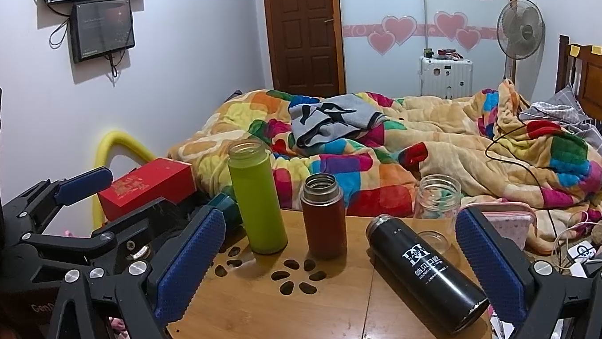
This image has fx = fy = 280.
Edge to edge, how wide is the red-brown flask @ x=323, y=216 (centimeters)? 5.8 centimeters
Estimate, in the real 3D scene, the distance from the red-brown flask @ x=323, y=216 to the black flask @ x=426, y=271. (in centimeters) 15.4 centimeters
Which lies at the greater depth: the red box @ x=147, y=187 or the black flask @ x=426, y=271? The red box
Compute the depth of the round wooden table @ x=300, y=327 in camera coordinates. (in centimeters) 27.5 centimeters
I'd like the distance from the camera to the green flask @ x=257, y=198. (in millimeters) 368 millimeters
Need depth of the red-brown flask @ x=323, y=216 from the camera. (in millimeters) 357 millimeters
